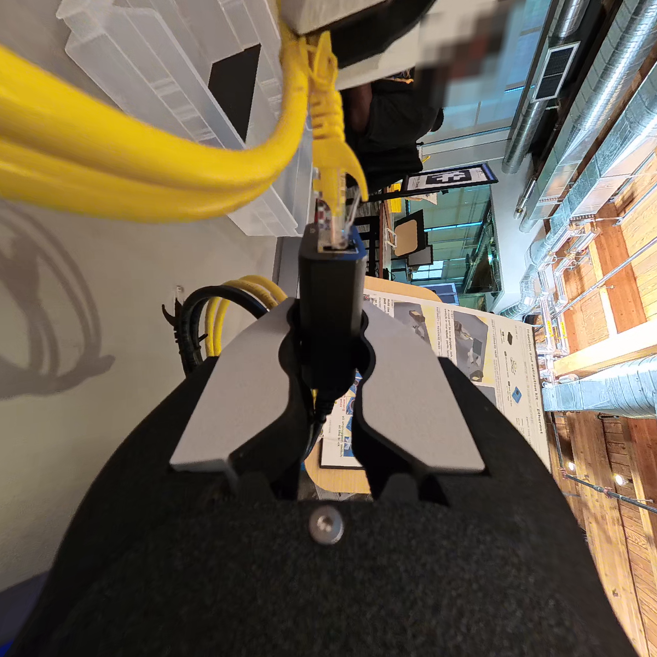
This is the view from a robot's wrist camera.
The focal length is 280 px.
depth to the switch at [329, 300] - 4 inches
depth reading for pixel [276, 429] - 3 inches
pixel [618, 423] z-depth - 148 inches
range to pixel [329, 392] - 4 inches
